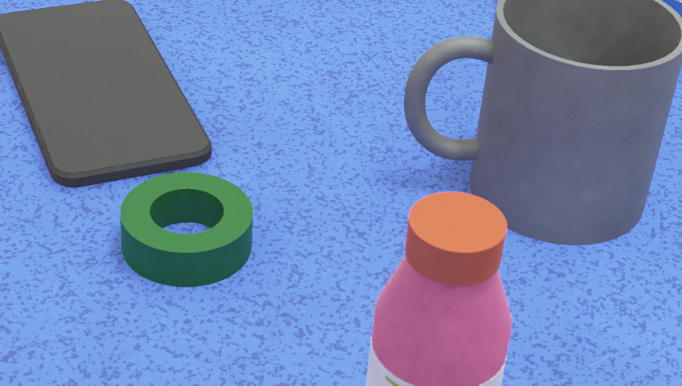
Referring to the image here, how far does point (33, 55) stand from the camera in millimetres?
674

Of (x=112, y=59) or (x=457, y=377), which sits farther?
(x=112, y=59)

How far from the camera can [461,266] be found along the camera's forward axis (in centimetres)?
38.5

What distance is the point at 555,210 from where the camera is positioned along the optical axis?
0.579 meters

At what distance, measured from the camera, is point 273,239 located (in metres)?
0.579

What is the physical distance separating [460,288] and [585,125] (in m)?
0.182

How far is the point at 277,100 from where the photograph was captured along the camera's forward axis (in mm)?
670

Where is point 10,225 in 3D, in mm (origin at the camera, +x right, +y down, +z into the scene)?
(-146, 14, 574)

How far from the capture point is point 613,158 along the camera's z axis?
0.563 meters

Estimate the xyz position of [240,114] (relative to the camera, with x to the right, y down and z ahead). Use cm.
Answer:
(-5.1, -4.0, 65.8)

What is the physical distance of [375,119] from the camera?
0.663m

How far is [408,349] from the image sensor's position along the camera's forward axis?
1.313ft

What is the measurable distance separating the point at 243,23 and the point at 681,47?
0.889 feet

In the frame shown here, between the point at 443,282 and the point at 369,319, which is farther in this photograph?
the point at 369,319

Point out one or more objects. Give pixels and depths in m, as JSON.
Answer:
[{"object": "mug", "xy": [563, 113], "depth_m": 0.550}, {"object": "phone", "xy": [99, 94], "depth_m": 0.649}]

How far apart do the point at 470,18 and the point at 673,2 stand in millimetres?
116

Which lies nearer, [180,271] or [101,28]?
[180,271]

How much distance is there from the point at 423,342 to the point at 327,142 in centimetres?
25.7
